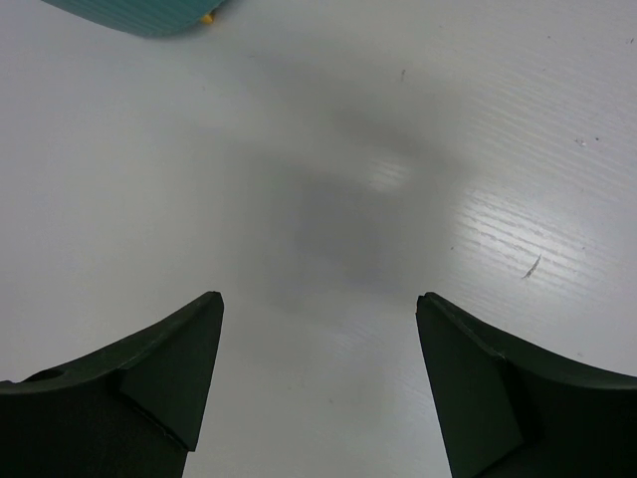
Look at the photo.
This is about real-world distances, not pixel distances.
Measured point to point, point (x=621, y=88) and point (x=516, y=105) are 5.0 cm apart.
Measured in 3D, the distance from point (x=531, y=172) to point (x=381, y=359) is 14.2 cm.
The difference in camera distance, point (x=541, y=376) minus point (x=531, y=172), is -14.4 cm.
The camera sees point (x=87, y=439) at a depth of 6.4 cm.
